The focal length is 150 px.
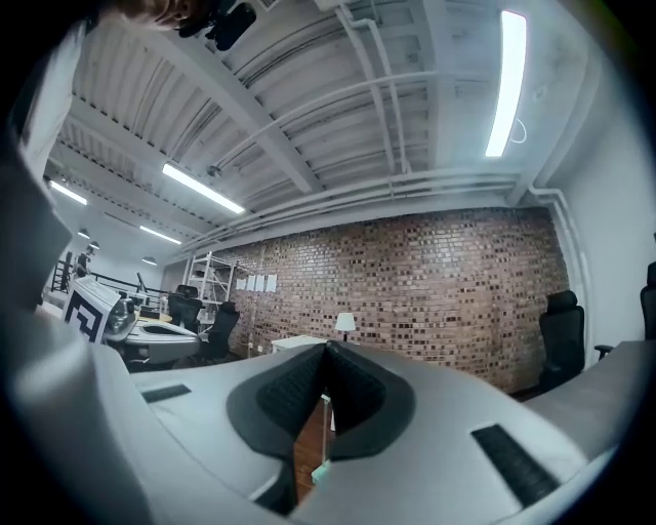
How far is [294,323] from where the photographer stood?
2.029 meters

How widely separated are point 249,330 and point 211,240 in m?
2.617

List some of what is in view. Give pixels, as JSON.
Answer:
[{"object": "dustpan", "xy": [320, 471]}]

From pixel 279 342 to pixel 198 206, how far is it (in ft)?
10.335

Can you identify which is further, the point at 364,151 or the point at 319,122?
the point at 364,151

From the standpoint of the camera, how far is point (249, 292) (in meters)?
2.552

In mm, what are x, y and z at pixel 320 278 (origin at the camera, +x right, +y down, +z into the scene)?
(-95, 225, 2065)

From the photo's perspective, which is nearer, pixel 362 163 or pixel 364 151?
pixel 364 151

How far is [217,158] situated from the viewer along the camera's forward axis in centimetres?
156.3

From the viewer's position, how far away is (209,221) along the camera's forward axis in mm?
3207

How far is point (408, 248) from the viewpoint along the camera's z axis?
1.691 m

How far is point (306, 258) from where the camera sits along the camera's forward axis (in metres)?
2.246

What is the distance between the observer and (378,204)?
1.999m

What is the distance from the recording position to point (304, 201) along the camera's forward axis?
194.2cm

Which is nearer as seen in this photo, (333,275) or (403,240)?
(403,240)

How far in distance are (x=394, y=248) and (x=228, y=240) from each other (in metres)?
3.631

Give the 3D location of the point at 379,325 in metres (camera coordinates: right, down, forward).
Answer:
(0.583, 0.710, 1.596)

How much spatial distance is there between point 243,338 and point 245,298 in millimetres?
711
